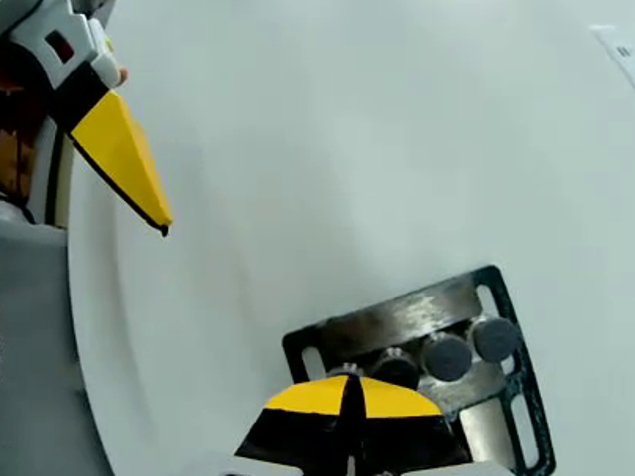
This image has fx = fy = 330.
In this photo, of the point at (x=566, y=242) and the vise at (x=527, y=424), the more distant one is the point at (x=566, y=242).
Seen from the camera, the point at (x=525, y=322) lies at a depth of 17.2 centimetres.
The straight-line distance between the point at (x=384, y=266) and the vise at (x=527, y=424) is 14.0 centimetres.
